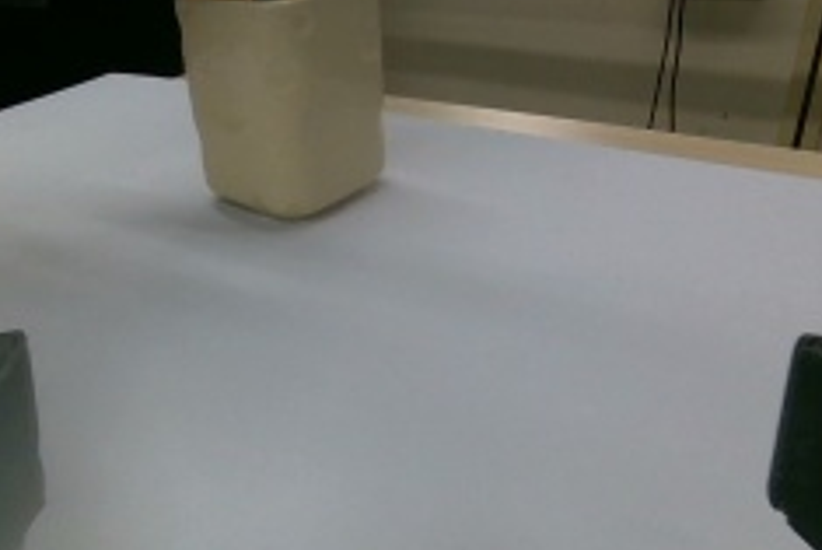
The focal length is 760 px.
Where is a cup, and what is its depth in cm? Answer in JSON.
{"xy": [281, 54], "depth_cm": 34.3}
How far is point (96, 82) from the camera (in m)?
0.69
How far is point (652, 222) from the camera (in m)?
0.36
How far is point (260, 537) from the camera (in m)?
0.22
